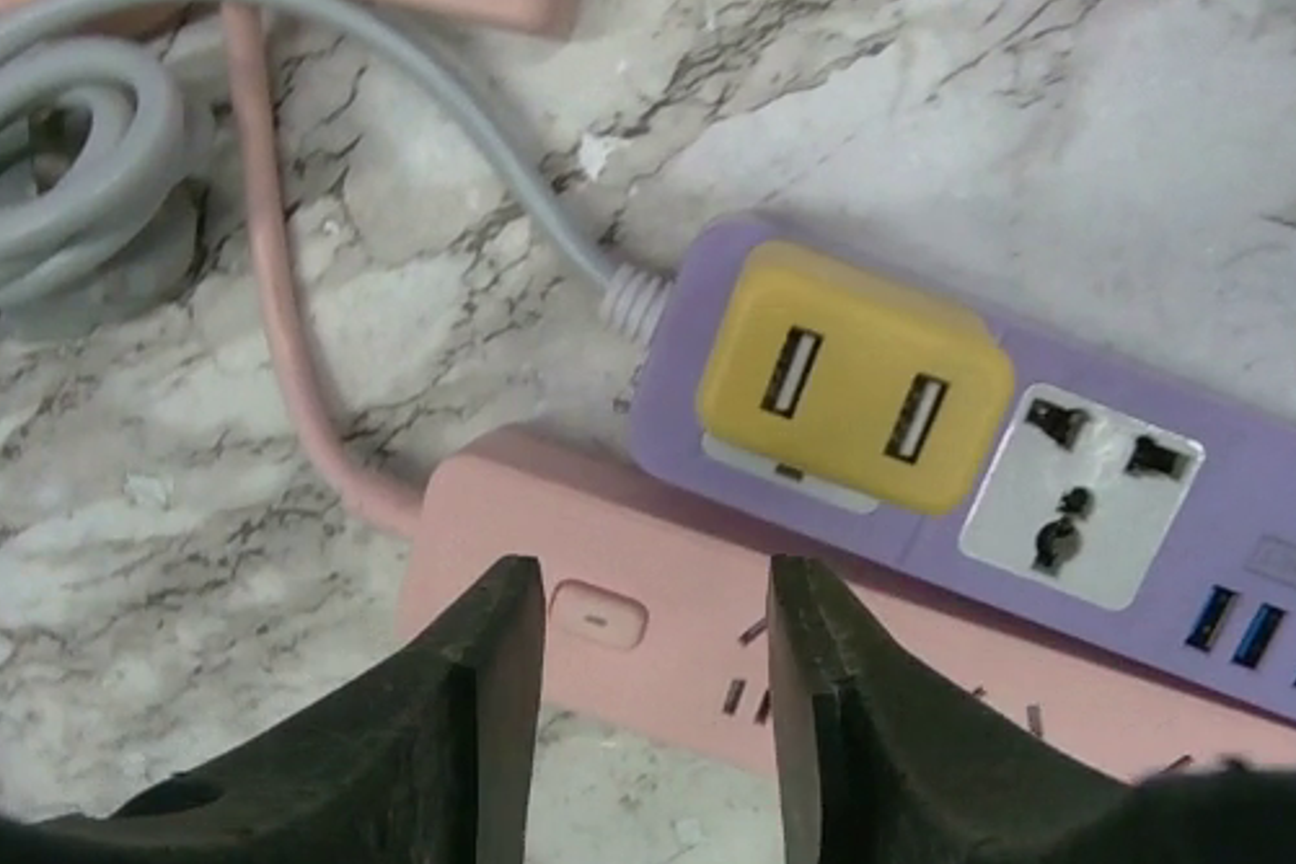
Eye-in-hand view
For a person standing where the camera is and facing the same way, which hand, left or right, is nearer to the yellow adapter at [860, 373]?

Right.

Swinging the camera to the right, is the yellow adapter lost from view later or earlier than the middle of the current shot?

Later.

